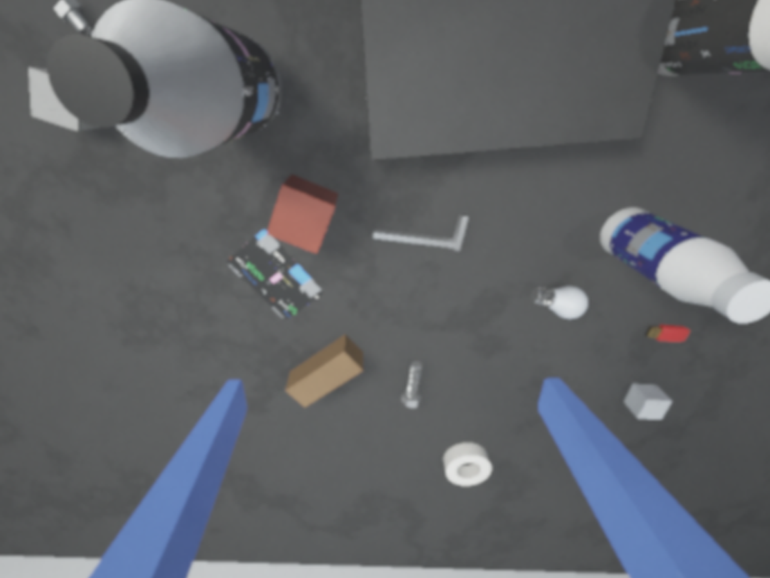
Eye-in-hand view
Shift needed to aim at the spot at x=660, y=120, excluding any forward motion (cm)?
right 23.6 and up 7.1
Would you need to slide right to line up with the card? Reply YES or NO.
NO
how far the bulb from gripper fingers
I need it in cm. Digits only.
30.2
How far is the cube at pixel x=302, y=214 from where the picture was taken (cm)? Digits only.
31.2
